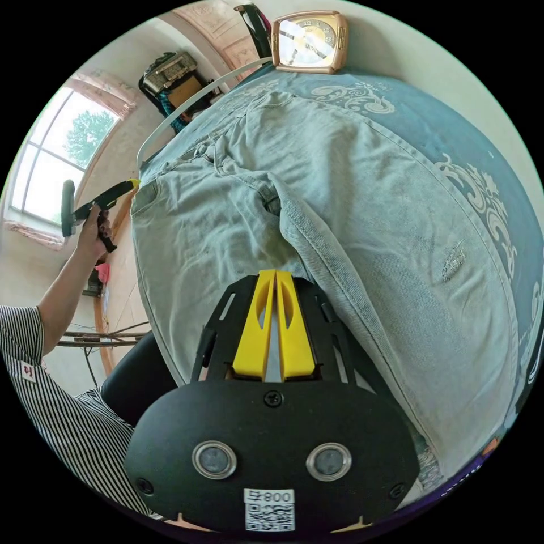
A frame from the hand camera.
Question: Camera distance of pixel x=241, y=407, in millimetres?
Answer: 42 millimetres

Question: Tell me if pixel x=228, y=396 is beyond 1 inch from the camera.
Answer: yes

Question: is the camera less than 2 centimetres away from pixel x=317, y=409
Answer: no

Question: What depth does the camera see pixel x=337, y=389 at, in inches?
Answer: 1.9 inches

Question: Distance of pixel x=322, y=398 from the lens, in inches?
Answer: 1.8 inches

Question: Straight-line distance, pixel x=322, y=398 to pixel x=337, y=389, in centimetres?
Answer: 0.7 centimetres

